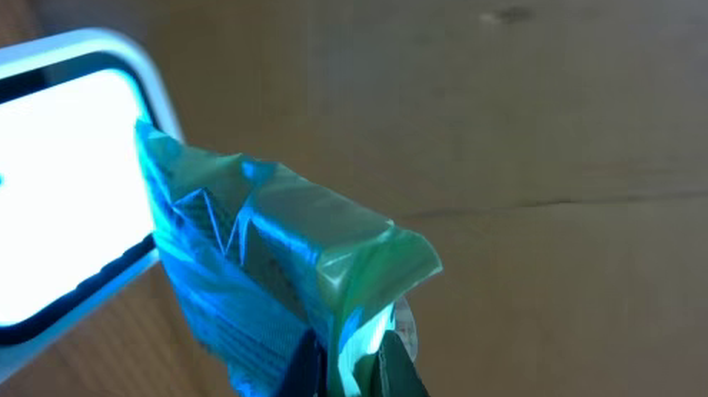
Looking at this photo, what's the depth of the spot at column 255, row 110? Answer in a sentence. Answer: The range from the camera to the spot at column 255, row 110 is 24.6 centimetres.
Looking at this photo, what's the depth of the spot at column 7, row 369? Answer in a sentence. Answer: The range from the camera to the spot at column 7, row 369 is 13.4 centimetres.
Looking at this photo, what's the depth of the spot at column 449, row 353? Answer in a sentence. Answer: The range from the camera to the spot at column 449, row 353 is 30.3 centimetres.
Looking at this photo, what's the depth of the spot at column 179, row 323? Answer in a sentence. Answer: The range from the camera to the spot at column 179, row 323 is 31.5 centimetres.
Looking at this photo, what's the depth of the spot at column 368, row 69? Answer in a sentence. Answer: The range from the camera to the spot at column 368, row 69 is 22.7 centimetres.
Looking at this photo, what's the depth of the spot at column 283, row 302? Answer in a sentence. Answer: The range from the camera to the spot at column 283, row 302 is 9.3 centimetres.
